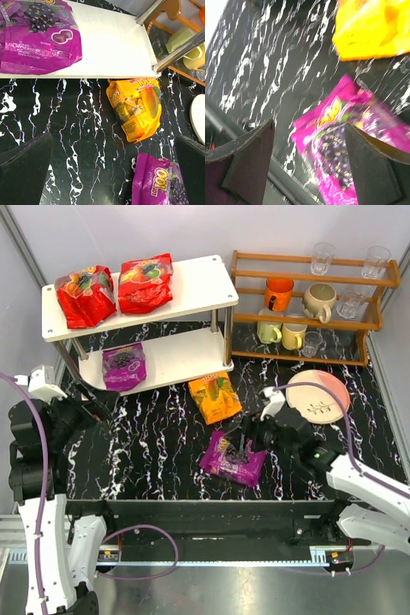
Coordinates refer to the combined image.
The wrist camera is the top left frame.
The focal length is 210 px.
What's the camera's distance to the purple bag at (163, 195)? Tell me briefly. 0.43 m.
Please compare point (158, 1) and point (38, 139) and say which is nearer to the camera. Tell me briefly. Looks like point (38, 139).
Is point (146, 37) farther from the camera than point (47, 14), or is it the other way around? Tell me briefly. point (146, 37)
